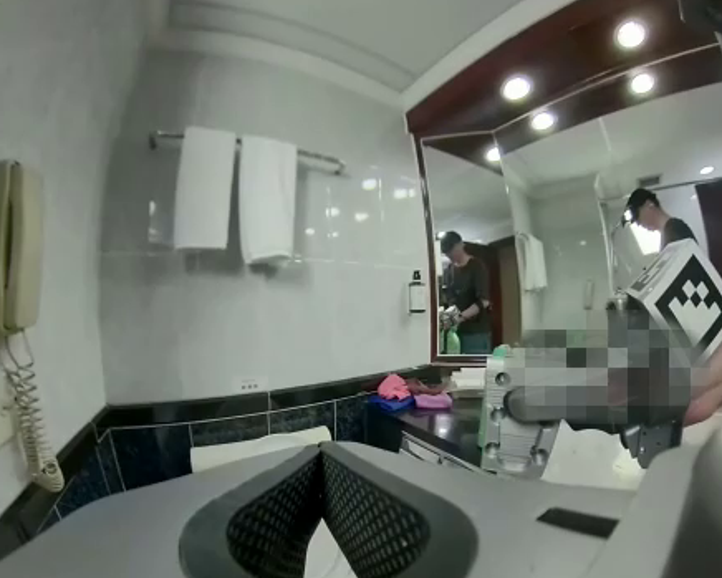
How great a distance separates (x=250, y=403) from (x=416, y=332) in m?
0.679

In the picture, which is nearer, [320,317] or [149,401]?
[149,401]

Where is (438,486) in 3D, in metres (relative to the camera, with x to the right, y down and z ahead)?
(0.028, 0.063, 0.068)

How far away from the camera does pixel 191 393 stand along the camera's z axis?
1.722 feet

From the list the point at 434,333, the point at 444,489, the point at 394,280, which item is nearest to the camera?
the point at 444,489

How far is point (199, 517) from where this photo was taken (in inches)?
1.63

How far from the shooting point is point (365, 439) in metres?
0.822

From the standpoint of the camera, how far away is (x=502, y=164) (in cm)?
105.6

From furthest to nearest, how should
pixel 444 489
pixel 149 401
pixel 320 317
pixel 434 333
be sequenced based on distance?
pixel 434 333 > pixel 320 317 > pixel 149 401 > pixel 444 489

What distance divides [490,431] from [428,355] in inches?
21.36

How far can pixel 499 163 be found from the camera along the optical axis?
1.060 metres

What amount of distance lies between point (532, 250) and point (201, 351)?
128.2cm

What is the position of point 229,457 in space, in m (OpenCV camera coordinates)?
(-0.332, 0.445, 0.507)

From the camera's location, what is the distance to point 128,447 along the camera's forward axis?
0.398 meters

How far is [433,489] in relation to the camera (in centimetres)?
6.5

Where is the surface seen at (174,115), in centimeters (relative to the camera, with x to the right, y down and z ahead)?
(-53.4, -55.5, 55.7)

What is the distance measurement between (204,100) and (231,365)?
2.771ft

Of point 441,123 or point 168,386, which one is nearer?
point 168,386

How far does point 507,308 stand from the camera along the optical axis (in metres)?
1.012

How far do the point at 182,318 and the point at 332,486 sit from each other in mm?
636

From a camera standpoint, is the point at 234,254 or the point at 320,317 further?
the point at 320,317

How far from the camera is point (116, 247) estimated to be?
1.487 feet

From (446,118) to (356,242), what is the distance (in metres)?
0.765
